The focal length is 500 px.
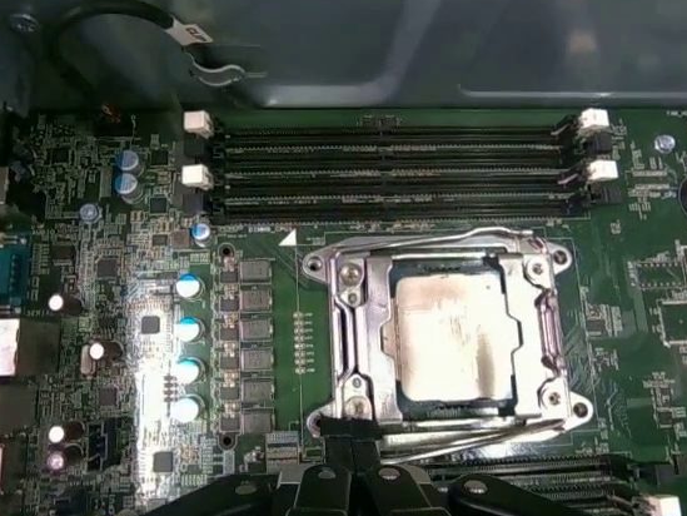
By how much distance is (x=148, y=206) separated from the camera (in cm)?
18.3

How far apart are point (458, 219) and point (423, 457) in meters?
0.087

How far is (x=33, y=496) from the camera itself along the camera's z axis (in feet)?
0.520

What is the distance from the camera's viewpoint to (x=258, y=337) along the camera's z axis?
0.563ft

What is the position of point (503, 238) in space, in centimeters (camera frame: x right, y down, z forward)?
(6.1, -0.7, 19.2)

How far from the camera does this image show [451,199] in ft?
0.635

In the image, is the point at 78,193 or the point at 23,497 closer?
the point at 23,497

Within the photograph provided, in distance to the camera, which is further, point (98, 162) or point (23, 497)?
point (98, 162)

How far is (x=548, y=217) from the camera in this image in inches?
7.78

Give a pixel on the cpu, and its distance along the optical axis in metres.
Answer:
(452, 338), 0.177 metres

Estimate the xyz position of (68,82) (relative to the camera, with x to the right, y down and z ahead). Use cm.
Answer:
(-8.9, -5.7, 15.4)

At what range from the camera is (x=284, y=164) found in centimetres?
18.8

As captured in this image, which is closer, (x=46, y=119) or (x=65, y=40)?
(x=65, y=40)

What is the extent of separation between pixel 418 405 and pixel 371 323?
33 mm

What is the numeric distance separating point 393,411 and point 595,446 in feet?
0.251

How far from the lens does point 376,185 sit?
191mm

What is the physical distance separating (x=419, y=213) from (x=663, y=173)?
0.346 ft

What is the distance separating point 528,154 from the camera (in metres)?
0.198
